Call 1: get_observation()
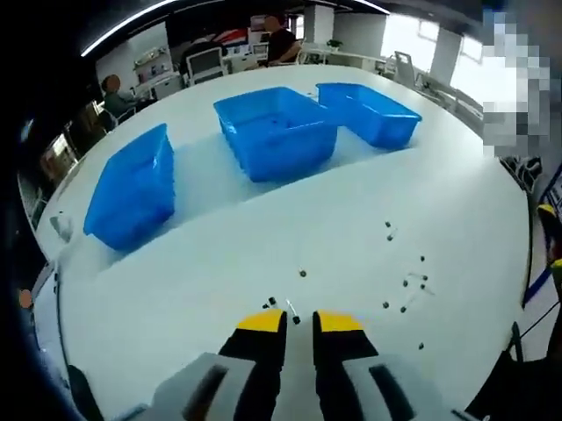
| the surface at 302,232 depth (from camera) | 159 mm |
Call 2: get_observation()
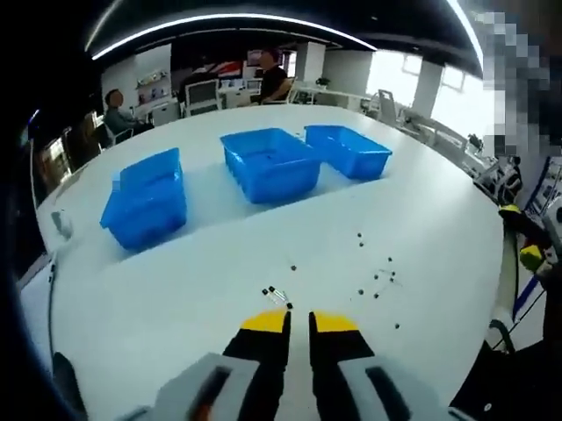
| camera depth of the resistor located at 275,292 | 162 mm |
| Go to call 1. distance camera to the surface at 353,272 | 139 mm |
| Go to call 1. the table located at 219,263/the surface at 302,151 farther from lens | the surface at 302,151 |
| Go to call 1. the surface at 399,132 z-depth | 221 mm |
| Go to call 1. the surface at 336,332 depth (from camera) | 75 mm |
